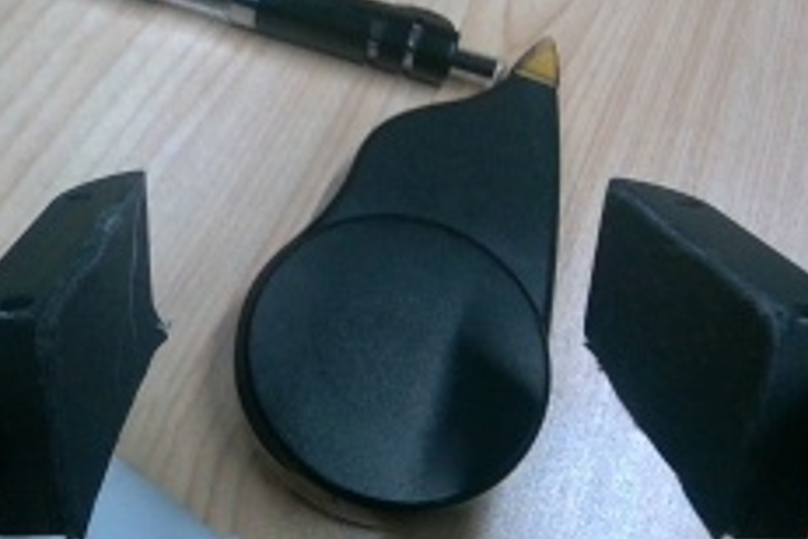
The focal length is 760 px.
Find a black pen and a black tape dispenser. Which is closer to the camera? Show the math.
Black pen: pixel (393, 40), depth: about 15.9 cm
Black tape dispenser: pixel (393, 362), depth: about 11.6 cm
Depths: 11.6 < 15.9
Closer: black tape dispenser
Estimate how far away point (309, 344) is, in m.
0.118
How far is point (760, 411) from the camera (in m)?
0.069
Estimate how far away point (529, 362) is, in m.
0.117
